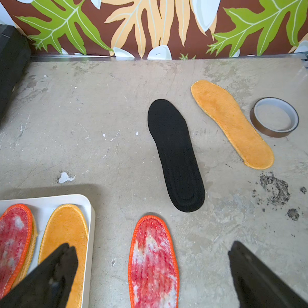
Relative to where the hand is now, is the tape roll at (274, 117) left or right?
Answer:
Right
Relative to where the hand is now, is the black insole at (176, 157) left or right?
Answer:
Right
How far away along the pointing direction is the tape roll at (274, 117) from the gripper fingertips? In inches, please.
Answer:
Roughly 11.8 inches
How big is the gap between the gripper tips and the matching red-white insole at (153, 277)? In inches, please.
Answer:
Roughly 7.7 inches
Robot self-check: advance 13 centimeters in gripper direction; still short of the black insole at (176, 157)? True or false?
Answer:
True
